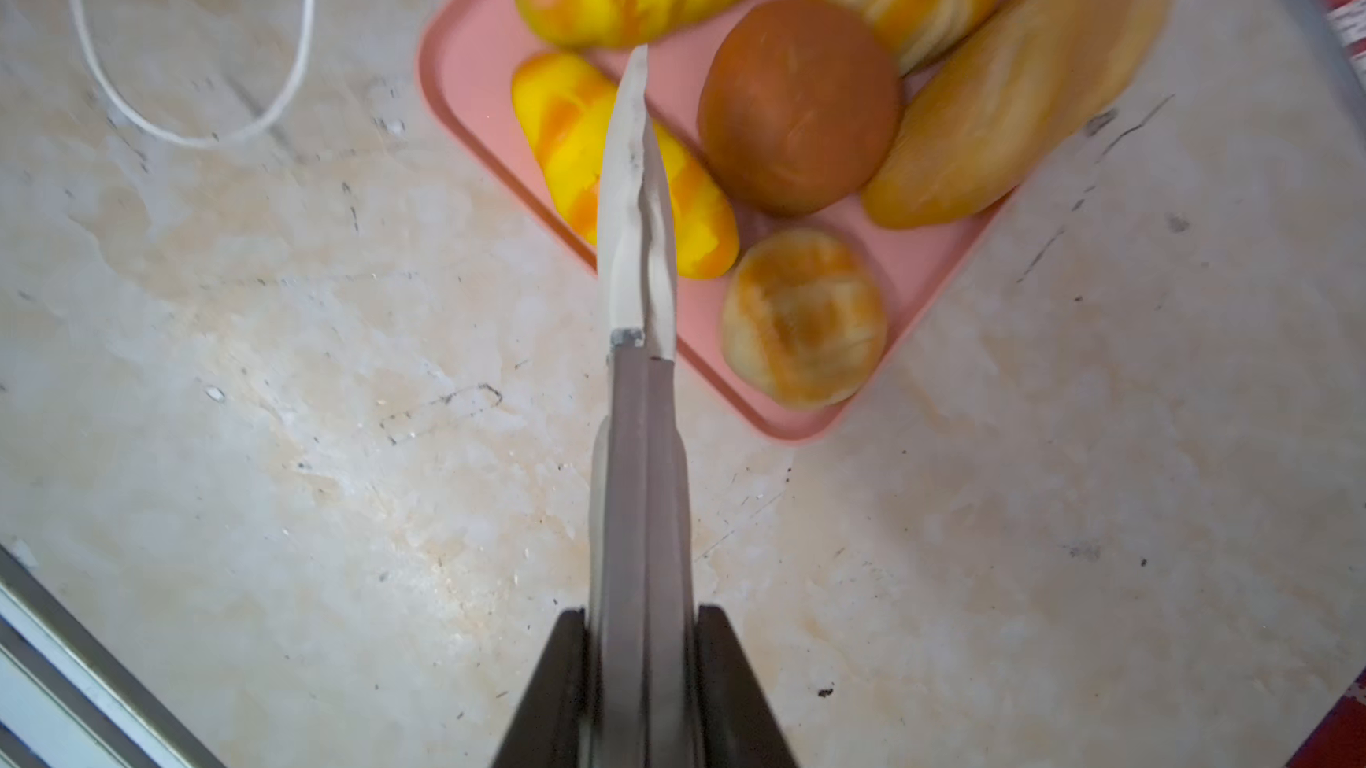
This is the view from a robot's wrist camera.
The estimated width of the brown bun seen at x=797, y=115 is 9.0 centimetres.
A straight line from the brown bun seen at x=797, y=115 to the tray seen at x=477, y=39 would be 15.4 centimetres long.
